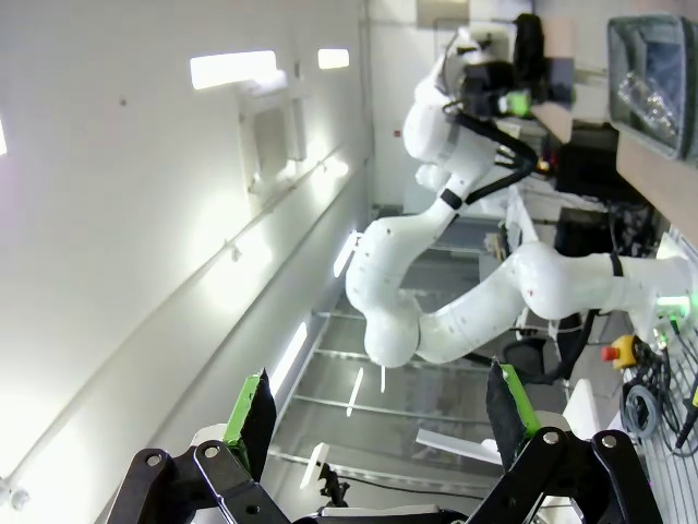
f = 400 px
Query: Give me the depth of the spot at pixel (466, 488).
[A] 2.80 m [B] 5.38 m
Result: [A] 2.80 m
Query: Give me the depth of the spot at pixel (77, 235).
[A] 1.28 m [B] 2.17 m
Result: [A] 1.28 m
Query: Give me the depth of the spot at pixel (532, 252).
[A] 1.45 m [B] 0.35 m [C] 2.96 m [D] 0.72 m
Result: [D] 0.72 m
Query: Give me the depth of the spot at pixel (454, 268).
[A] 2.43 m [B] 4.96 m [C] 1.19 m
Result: [B] 4.96 m
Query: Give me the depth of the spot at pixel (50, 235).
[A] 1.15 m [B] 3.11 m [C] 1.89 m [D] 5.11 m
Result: [A] 1.15 m
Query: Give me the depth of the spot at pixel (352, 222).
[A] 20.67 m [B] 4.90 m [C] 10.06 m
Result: [B] 4.90 m
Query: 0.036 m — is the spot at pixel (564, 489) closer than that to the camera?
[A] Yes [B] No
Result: [B] No
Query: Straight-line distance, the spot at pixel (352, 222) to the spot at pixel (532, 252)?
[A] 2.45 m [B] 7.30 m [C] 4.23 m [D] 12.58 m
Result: [C] 4.23 m
